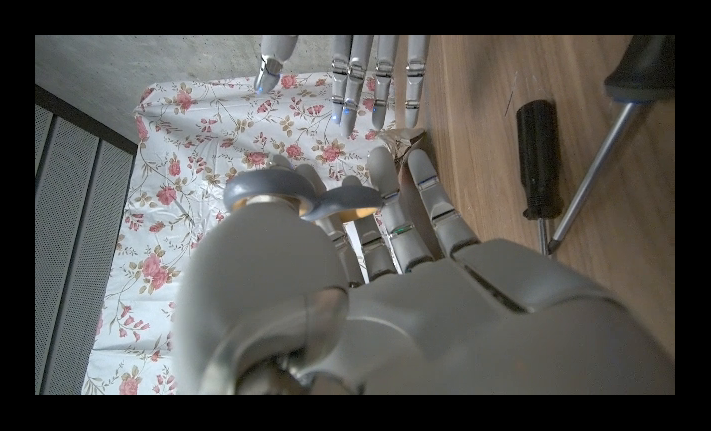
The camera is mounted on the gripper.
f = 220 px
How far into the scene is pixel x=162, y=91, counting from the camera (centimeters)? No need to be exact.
Roughly 80 centimetres

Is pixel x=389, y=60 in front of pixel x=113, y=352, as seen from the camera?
Yes

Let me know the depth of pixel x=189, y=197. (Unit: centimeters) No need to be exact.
Roughly 71 centimetres

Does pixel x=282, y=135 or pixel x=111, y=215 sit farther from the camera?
Pixel x=111, y=215

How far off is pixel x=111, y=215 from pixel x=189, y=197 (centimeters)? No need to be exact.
Roughly 109 centimetres

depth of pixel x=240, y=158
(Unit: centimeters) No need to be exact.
Roughly 73 centimetres

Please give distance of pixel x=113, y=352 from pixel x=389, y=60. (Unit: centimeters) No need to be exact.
Roughly 90 centimetres

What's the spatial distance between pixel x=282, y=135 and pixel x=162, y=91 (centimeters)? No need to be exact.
Roughly 47 centimetres

